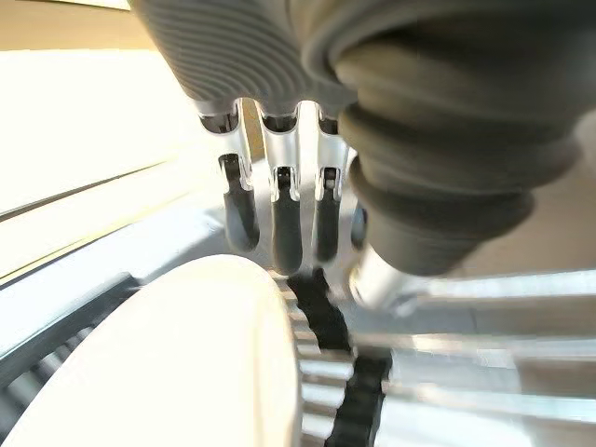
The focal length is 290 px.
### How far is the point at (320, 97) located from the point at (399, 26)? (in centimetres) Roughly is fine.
4 cm

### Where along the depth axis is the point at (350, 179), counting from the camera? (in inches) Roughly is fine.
3 in

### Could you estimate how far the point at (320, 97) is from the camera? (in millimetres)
80 mm

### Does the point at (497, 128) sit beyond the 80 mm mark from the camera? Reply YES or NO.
NO

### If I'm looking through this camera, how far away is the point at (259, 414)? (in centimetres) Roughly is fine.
14 cm

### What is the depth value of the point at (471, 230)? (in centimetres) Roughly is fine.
7 cm

